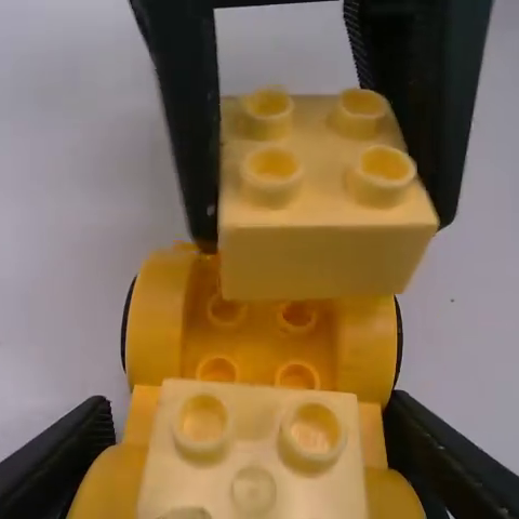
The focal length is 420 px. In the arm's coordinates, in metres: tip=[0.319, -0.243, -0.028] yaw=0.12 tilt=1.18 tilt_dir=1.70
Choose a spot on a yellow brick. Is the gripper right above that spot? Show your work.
Yellow brick: at (252, 476)
Going straight down, the gripper lands at: (247, 416)
Error right in the image ≈ 0.003 m
Error up in the image ≈ -0.020 m
Image right, in the arm's axes = (cos(yaw), sin(yaw)) = (cos(0.12), sin(0.12)) = (0.993, 0.120)
Image up, in the arm's axes = (-sin(yaw), cos(yaw)) = (-0.120, 0.993)
Move = error right * image right + error up * image up = 0.003 * (0.993, 0.120) + (-0.020) * (-0.120, 0.993) = (0.005, -0.019) m
New position = tip + move = (0.319, -0.243) + (0.005, -0.019) = (0.324, -0.262) m
Length of the move = sqrt(0.005^2 + (-0.019)^2) = 0.01965 m
Lined up (within 0.02 m)? 0.01965 < 0.02, so yes
